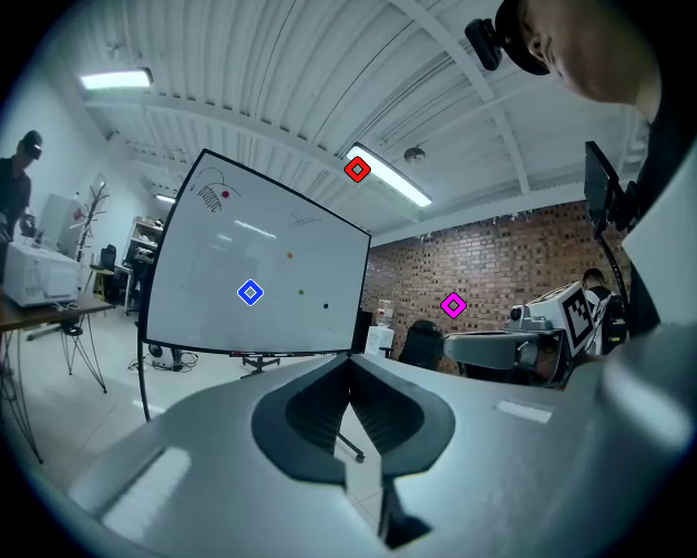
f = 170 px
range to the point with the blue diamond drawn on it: 72.5 centimeters.
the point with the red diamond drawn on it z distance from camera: 205.2 centimeters.
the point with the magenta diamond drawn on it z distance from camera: 195.9 centimeters.
